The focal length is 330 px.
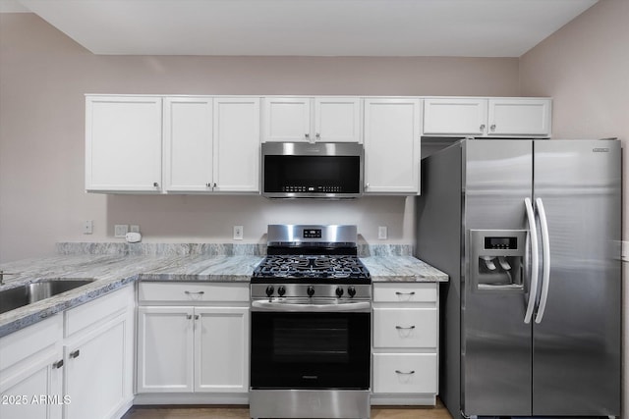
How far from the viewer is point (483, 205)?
75.8 inches

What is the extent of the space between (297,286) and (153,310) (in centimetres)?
93

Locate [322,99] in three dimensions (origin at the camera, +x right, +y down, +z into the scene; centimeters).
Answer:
(6, -84, 254)

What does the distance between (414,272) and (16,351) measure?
2039 mm

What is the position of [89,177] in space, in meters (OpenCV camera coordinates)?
(-1.70, -0.25, 2.53)

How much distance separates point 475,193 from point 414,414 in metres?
1.49

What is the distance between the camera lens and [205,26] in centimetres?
241

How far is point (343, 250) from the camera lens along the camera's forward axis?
2.79 m

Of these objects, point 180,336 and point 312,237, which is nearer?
point 180,336

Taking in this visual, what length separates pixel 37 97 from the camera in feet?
9.32

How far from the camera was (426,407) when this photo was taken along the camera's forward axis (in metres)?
2.24

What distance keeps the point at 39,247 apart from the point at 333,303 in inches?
104

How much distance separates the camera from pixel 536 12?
2.24 meters

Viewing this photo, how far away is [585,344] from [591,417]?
0.49m

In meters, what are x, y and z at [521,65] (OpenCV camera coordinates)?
(1.79, -1.25, 2.88)

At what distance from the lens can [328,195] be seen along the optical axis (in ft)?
8.14

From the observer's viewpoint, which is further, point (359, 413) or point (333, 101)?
point (333, 101)

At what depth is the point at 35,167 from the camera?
286 centimetres

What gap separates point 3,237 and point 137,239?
114 centimetres

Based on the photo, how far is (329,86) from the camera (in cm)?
290
